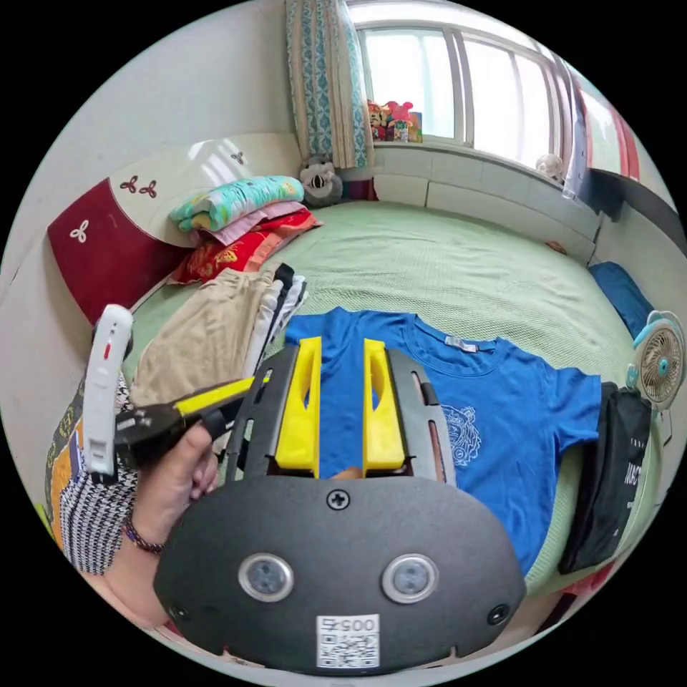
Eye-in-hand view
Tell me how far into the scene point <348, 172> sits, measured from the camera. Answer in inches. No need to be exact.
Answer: 45 inches
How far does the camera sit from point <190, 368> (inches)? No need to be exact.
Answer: 12 inches
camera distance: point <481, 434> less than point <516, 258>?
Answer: yes
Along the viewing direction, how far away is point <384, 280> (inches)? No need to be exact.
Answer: 20 inches
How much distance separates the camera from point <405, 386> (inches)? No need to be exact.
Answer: 3 inches
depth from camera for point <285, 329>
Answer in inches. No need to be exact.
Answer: 16 inches
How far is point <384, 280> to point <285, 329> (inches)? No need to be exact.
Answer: 11 inches
